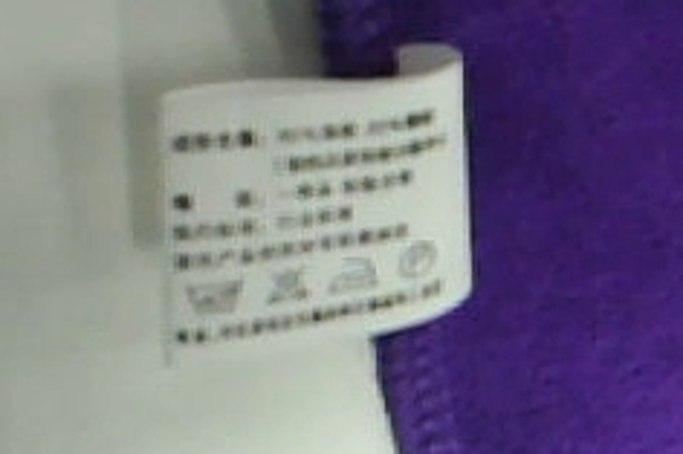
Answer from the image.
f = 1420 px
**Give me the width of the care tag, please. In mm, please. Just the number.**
27

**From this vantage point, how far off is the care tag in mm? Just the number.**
119

